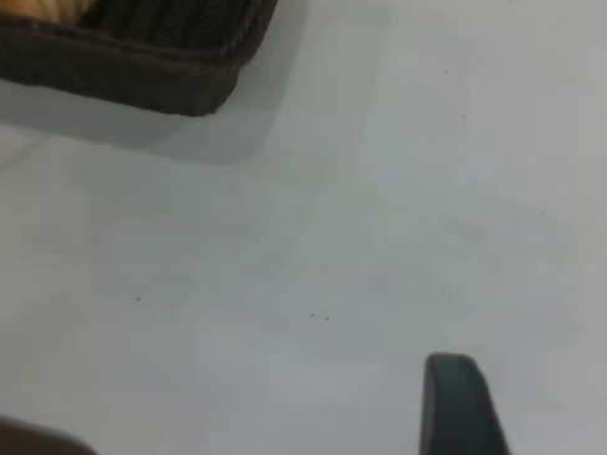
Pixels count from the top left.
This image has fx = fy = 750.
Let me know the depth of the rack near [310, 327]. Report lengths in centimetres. No rack visible.
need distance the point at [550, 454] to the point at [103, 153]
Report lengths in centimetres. 33.9
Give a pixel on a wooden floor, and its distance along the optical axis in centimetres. No wooden floor in this image.
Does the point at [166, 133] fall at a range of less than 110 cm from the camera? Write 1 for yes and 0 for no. 1
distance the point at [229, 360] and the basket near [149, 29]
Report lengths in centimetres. 26.7
